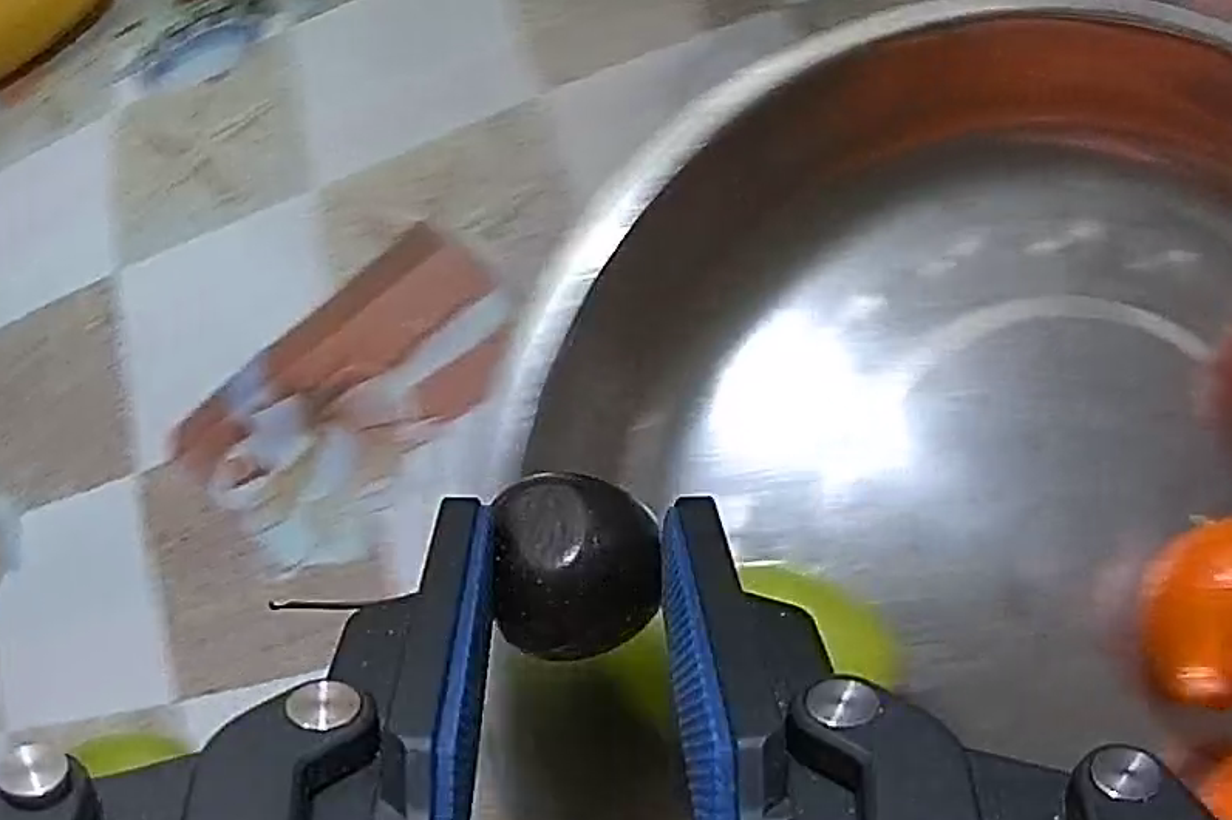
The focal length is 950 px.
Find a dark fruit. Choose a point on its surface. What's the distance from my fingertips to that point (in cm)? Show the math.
Where the fingertips would meet: at (573, 545), depth ≈ 12.9 cm
Dark fruit: at (575, 562), depth ≈ 12.1 cm
Forward = object depth - fingertip depth = 12.1 - 12.9 = -0.8 cm
Right of the fingertips ≈ 0.0 cm
Down from the fingertips ≈ 0.0 cm
Total distance = √(forward² + right² + down²) = √((-0.8)² + 0.0² + 0.0²) = 0.8 cm
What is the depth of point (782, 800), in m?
0.071
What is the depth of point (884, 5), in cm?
22.8
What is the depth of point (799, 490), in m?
0.189
